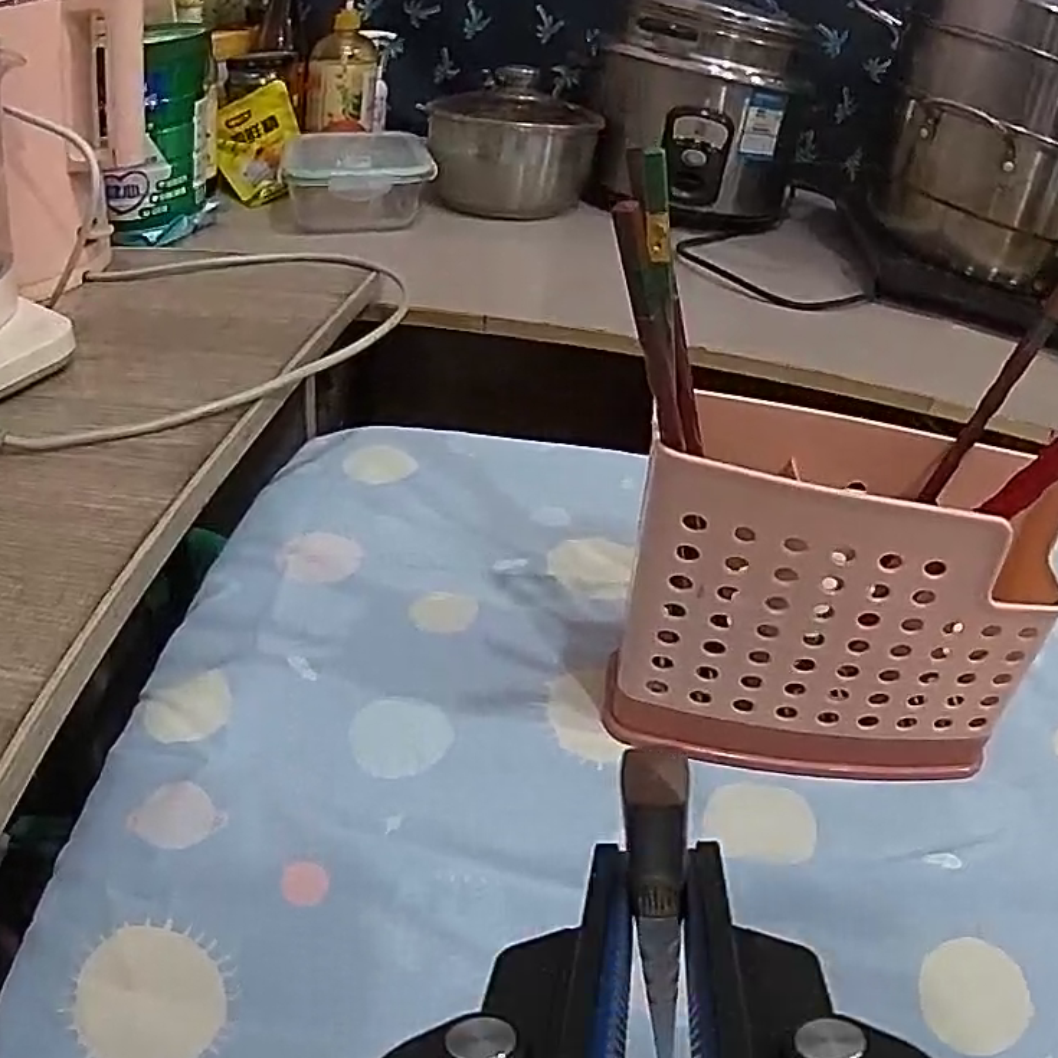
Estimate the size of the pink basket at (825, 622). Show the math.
Actual size: about 15.9 cm
Edge pixels: (810, 774), (879, 425)
Size in the image = sqrt((879 - 810)^2 + (774 - 425)^2) = 356 px
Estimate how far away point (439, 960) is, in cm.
30.1
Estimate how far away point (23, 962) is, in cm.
25.7
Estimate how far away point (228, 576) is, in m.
0.430
